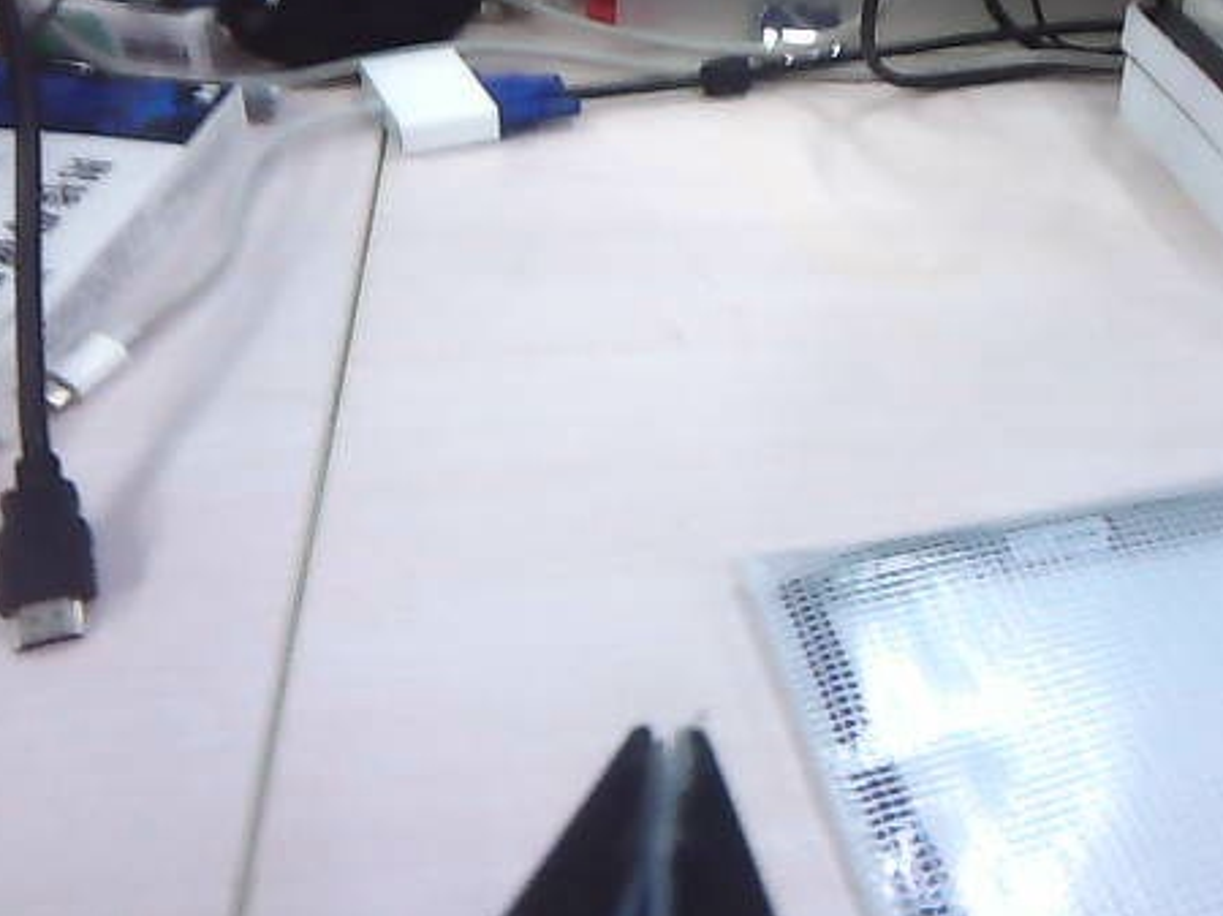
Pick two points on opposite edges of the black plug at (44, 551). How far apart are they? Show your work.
Real size ~ 4.3 cm
Opposite edges: (44, 458), (44, 642)
Size in the image = 642 - 458 = 184 px
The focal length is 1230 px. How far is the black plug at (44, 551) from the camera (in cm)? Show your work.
Depth = focal length * real size / size in the image = 1230 * 4.3 / 184 = 28.7 cm
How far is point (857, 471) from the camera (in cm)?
34.6
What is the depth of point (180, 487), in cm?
31.8
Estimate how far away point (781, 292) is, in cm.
42.0
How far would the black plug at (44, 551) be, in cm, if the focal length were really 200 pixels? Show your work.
Depth = focal length * real size / size in the image = 200 * 4.3 / 184 = 4.7 cm
